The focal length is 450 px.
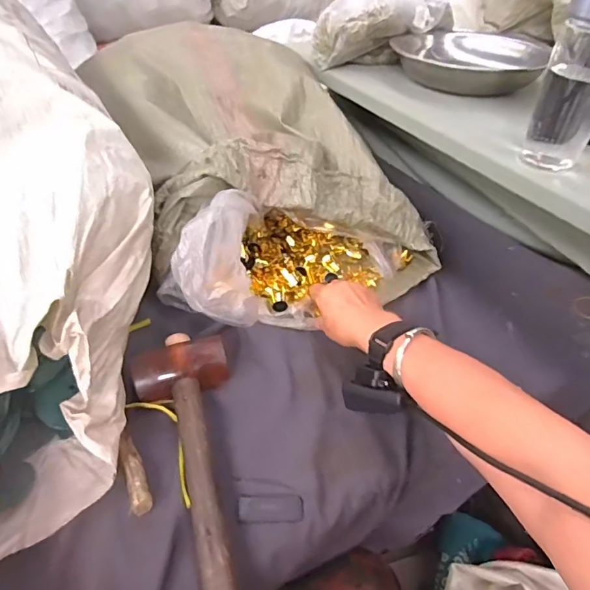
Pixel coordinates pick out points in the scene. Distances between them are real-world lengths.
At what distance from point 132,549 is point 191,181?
15.85 inches

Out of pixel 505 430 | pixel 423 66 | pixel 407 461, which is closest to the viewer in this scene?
pixel 505 430

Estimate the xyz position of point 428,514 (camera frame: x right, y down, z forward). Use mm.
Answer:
(170, 280, 581)

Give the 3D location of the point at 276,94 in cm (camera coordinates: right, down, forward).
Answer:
(-3.0, -32.6, 73.7)

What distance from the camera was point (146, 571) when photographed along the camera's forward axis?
0.38m

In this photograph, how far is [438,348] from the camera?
1.326ft

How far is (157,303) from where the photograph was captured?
1.909 feet

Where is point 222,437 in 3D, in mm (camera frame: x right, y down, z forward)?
(-75, 148, 469)

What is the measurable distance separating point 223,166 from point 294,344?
23.7 cm

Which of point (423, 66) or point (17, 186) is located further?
point (423, 66)

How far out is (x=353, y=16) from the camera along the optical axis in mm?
743

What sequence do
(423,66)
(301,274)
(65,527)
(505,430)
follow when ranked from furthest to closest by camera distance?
(423,66) → (301,274) → (65,527) → (505,430)

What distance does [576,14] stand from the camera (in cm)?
44.5

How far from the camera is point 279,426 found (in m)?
0.49

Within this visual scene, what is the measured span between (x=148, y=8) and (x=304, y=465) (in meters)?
2.53

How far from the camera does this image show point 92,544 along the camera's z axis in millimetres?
388

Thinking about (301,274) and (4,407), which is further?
(301,274)

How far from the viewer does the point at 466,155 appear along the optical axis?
57.1cm

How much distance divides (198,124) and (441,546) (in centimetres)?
80.5

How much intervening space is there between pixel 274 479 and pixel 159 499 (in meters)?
0.11

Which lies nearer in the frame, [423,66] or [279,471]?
[279,471]

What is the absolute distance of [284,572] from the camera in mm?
397

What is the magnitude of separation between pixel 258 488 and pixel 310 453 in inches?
2.42
